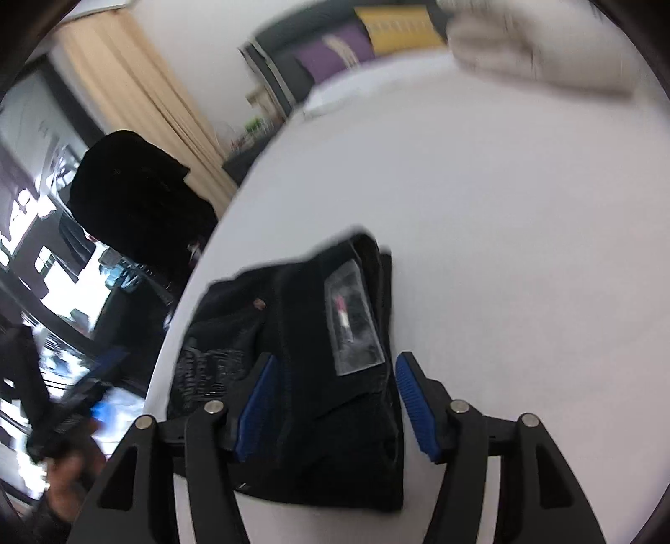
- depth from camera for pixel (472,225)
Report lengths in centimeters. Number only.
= 24.8
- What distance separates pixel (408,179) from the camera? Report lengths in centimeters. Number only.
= 35.0
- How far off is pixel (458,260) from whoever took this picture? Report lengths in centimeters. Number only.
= 23.2
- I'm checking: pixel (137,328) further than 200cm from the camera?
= no
